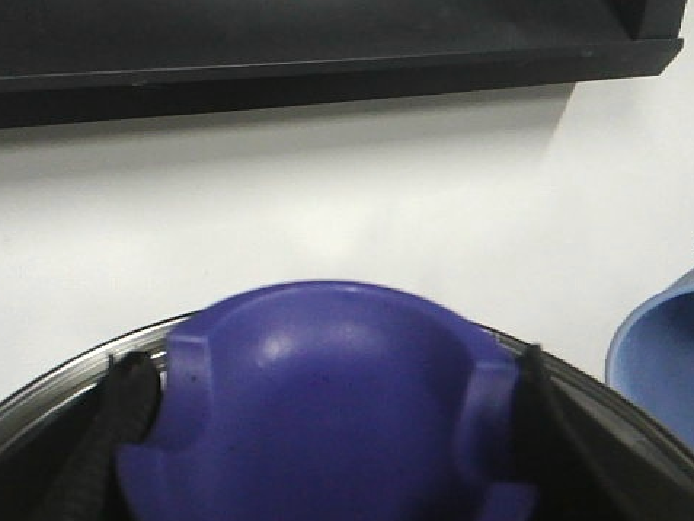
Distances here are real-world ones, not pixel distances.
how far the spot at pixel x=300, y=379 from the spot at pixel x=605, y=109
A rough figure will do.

19 inches

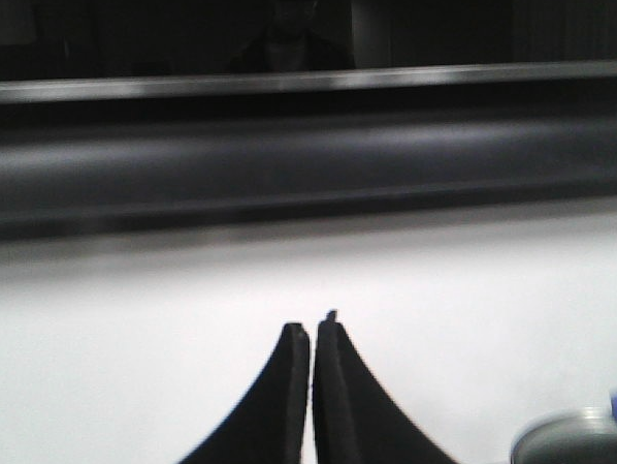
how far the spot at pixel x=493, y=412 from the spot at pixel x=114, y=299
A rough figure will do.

17 inches

